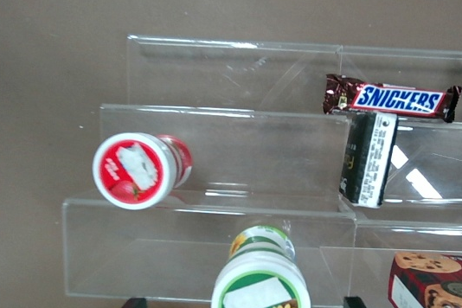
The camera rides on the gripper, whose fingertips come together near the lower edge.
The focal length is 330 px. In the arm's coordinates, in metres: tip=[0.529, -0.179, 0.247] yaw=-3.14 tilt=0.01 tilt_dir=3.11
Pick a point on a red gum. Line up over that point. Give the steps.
Red gum: pixel (134, 170)
Spot straight below the gripper: (249, 278)
Offset right in the picture ≈ -0.083 m
Offset up in the picture ≈ 0.056 m
Picture right, in the arm's axes = (cos(yaw), sin(yaw)) = (cos(-3.14), sin(-3.14)) = (-1.000, -0.002)
Picture up, in the arm's axes = (-sin(yaw), cos(yaw)) = (0.002, -1.000)
Move = offset right × picture right + offset up × picture up = -0.083 × (-1.000, -0.002) + 0.056 × (0.002, -1.000) = (0.083, -0.056) m
Goal = tip + move = (0.529, -0.179) + (0.083, -0.056) = (0.612, -0.235) m
Distance to move = √(0.083² + (-0.056)²) = 0.100 m
Lined up before the move (within 0.02 m)? 0.100 ≥ 0.02, so no
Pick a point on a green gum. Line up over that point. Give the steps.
Green gum: pixel (261, 299)
Spot straight below the gripper: (249, 278)
Offset right in the picture ≈ 0.006 m
Offset up in the picture ≈ -0.012 m
Picture right, in the arm's axes = (cos(yaw), sin(yaw)) = (cos(-3.14), sin(-3.14)) = (-1.000, -0.002)
Picture up, in the arm's axes = (-sin(yaw), cos(yaw)) = (0.002, -1.000)
Move = offset right × picture right + offset up × picture up = 0.006 × (-1.000, -0.002) + (-0.012) × (0.002, -1.000) = (-0.006, 0.012) m
Goal = tip + move = (0.529, -0.179) + (-0.006, 0.012) = (0.523, -0.167) m
Distance to move = √((-0.006)² + 0.012²) = 0.013 m
Lined up before the move (within 0.02 m)? 0.013 < 0.02, so yes
